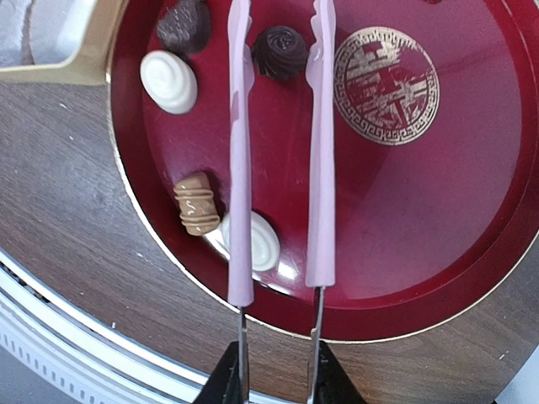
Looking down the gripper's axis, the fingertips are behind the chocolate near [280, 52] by 3.1 inches.
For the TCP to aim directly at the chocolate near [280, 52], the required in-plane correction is 0.0 inches to the right and 4.0 inches up.
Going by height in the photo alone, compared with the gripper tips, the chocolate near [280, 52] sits higher.
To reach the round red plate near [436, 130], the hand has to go right.
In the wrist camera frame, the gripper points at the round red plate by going up.
